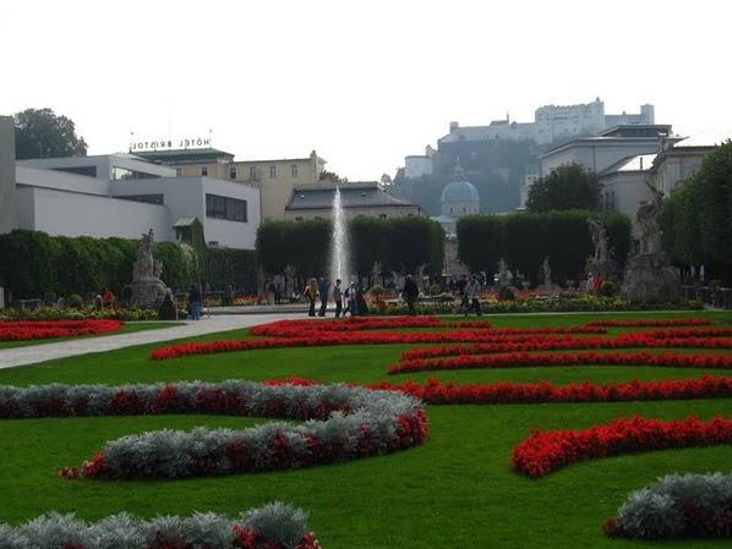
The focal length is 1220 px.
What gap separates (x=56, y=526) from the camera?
23.3ft

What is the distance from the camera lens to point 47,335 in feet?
109

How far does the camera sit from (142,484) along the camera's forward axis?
409 inches

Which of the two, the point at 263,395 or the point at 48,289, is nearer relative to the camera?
the point at 263,395

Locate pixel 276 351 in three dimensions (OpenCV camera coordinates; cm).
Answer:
(-192, 164, 2610)

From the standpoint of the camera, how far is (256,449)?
10.8m

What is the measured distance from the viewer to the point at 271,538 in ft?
24.0

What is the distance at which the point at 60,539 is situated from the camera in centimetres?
694

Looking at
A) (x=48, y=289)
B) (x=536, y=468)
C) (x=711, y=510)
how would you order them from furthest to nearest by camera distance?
(x=48, y=289) > (x=536, y=468) > (x=711, y=510)

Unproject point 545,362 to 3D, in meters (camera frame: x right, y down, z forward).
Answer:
(3.08, 1.52, 21.02)

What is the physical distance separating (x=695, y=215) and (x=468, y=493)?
54.0 metres

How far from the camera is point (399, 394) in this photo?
13.9m

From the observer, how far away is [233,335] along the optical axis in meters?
32.5

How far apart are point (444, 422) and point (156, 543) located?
7.08m

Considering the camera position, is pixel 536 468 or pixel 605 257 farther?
pixel 605 257

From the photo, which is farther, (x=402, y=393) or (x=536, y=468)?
(x=402, y=393)

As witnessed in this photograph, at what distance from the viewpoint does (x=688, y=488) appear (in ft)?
26.9

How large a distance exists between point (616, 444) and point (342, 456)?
2.54m

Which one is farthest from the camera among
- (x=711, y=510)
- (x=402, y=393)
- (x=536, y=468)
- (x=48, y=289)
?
(x=48, y=289)

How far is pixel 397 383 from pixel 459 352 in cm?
592

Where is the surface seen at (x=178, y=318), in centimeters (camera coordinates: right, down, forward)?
(-703, 165, 4581)

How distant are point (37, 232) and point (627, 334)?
128 feet

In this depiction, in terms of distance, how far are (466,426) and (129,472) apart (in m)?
4.17
